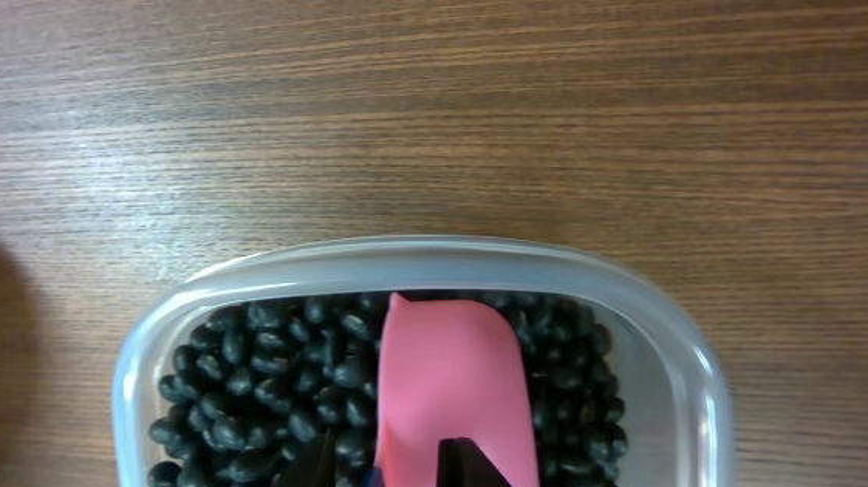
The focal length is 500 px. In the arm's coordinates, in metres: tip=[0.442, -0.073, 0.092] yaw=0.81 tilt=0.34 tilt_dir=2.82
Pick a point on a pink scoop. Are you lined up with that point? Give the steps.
Pink scoop: pixel (452, 381)
Spot straight below the gripper: (409, 411)
Gap right in the picture ≈ 0.010 m
Gap up in the picture ≈ 0.005 m
Picture right, in the arm's axes = (cos(yaw), sin(yaw)) = (cos(0.81), sin(0.81)) = (0.689, 0.724)
Picture up, in the arm's axes = (-sin(yaw), cos(yaw)) = (-0.724, 0.689)
Move = gap right × picture right + gap up × picture up = 0.010 × (0.689, 0.724) + 0.005 × (-0.724, 0.689) = (0.003, 0.011) m
New position = tip + move = (0.442, -0.073) + (0.003, 0.011) = (0.445, -0.062) m
Distance to move = √(0.003² + 0.011²) = 0.011 m
Lined up (within 0.02 m)? 0.011 < 0.02, so yes
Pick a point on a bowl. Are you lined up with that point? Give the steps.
Bowl: pixel (683, 402)
Spot straight below the gripper: (409, 411)
Gap right in the picture ≈ 0.064 m
Gap up in the picture ≈ 0.003 m
Picture right, in the arm's axes = (cos(yaw), sin(yaw)) = (cos(0.81), sin(0.81)) = (0.689, 0.724)
Picture up, in the arm's axes = (-sin(yaw), cos(yaw)) = (-0.724, 0.689)
Move = gap right × picture right + gap up × picture up = 0.064 × (0.689, 0.724) + 0.003 × (-0.724, 0.689) = (0.042, 0.048) m
New position = tip + move = (0.442, -0.073) + (0.042, 0.048) = (0.484, -0.025) m
Distance to move = √(0.042² + 0.048²) = 0.064 m
Lined up (within 0.02 m)? 0.064 ≥ 0.02, so no
